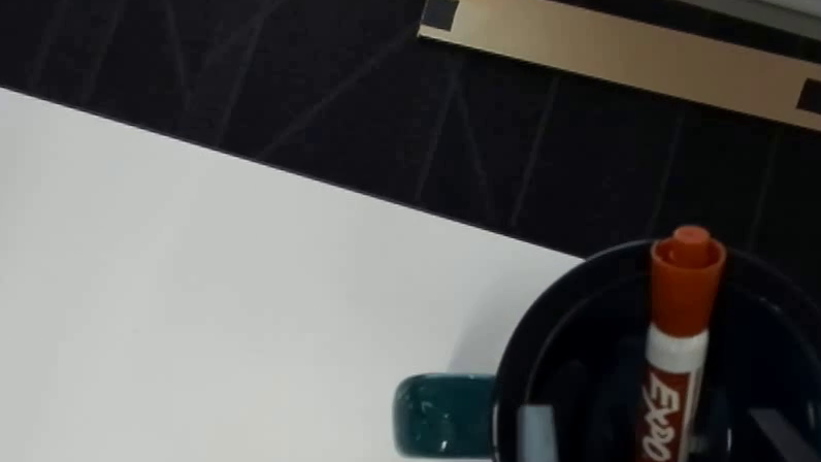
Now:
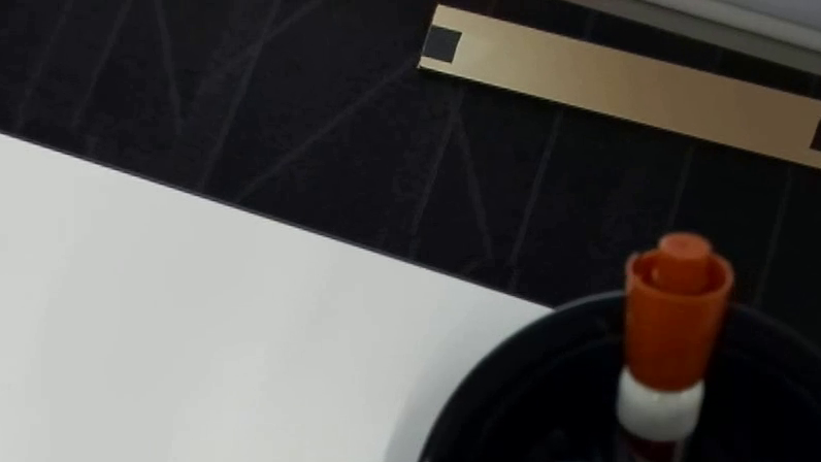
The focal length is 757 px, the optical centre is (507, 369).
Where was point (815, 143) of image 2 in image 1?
[801, 103]
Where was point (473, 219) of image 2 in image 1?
[475, 183]
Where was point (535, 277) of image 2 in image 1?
[536, 238]
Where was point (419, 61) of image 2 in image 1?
[418, 30]
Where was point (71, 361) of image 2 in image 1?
[186, 306]
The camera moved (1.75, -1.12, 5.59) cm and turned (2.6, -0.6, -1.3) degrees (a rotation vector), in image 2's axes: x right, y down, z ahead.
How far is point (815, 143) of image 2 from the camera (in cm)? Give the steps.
Same point in image 1: (801, 103)
Lens distortion: small
Without the rotation = (801, 103) rotated by (-2.6, 0.6, 1.3) degrees = (811, 147)
Shift in x = 811 − 815 = -4 px, too small to triangulate
Depth ≈ 107.2 cm
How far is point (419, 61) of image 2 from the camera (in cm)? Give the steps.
Same point in image 1: (418, 30)
Lens distortion: small
Without the rotation = (418, 30) rotated by (-2.6, 0.6, 1.3) degrees = (435, 69)
Shift in x = 435 − 419 = 16 px
Pixels from centre = 435 − 507 = -72 px
Depth = (focal length × move right − pixels from centre × move ahead) / shift = (757 × 1.75 − (-72) × 5.59) / 16 = (1324.75 − (-402.48)) / 16 = 1727.23 / 16 = 108.0 cm
